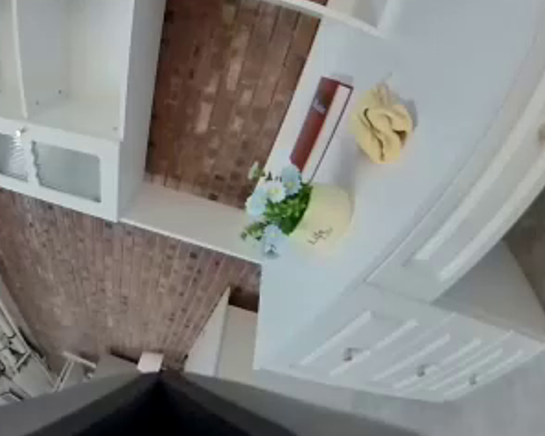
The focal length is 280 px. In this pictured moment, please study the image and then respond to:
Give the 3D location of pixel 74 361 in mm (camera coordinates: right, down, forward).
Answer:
(-2260, 1801, 2515)

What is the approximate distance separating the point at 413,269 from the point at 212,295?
133.5cm

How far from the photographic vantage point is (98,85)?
772 millimetres

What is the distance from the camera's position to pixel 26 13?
1.461 feet

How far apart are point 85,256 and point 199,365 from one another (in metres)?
0.982

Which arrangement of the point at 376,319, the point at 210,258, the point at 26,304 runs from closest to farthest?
the point at 376,319 → the point at 210,258 → the point at 26,304

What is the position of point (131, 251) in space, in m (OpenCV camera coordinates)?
(-0.761, 0.183, 1.389)

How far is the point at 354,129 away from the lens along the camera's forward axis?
48.6cm

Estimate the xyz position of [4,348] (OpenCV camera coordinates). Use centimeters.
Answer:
(-273.7, 146.1, 184.0)

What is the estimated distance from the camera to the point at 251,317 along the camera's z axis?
1438mm

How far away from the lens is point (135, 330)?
195.3cm

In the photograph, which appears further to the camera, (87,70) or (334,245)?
(87,70)

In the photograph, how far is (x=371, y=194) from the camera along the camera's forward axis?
48.3 cm

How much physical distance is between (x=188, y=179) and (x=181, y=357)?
5.970ft

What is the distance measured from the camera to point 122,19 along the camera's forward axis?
66.2cm

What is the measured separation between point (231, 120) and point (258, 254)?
480 millimetres

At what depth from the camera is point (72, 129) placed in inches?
24.71

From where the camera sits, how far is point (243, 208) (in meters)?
1.216

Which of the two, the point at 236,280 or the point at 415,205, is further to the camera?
the point at 236,280

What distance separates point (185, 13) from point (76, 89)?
0.456 meters

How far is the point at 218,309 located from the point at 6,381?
3614mm

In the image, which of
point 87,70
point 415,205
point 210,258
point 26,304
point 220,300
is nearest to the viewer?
point 415,205

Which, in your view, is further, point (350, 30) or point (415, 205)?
point (350, 30)
